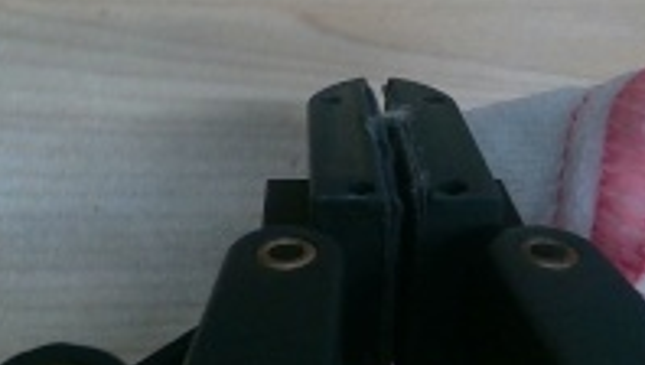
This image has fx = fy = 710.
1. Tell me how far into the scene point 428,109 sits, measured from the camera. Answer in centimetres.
9.7cm
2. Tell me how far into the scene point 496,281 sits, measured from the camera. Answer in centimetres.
7.2cm
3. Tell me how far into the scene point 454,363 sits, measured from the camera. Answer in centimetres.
8.2cm
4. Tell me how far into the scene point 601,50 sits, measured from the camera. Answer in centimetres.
15.7cm
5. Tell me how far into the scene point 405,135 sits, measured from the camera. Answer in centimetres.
9.3cm
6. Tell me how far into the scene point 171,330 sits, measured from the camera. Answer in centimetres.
11.1cm
